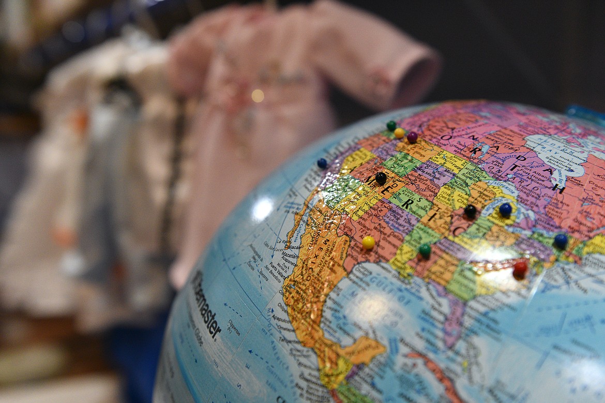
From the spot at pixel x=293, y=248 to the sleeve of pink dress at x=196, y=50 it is 0.354 meters.
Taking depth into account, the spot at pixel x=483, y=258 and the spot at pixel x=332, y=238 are 0.081 meters apart.
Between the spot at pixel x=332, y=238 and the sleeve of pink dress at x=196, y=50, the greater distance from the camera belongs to the sleeve of pink dress at x=196, y=50.
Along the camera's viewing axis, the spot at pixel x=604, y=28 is 0.467 meters out.
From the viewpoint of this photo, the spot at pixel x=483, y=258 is 0.308 meters away.
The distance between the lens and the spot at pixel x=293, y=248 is 0.335 meters.
